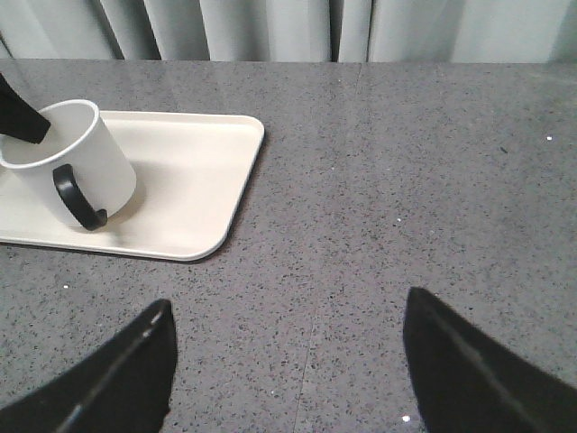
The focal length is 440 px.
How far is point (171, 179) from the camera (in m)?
0.487
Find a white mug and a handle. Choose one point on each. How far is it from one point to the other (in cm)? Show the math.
White mug: at (77, 170), depth: about 38.1 cm
Handle: at (91, 218), depth: about 37.4 cm
Gap in the image plane: about 4.3 cm
Depth gap = 38.1 - 37.4 = 0.7 cm
Total distance = sqrt(gap in the image plane^2 + depth gap^2) = sqrt(4.3^2 + 0.7^2) = 4.4 cm
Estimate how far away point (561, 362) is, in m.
0.309
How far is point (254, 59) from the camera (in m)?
0.694
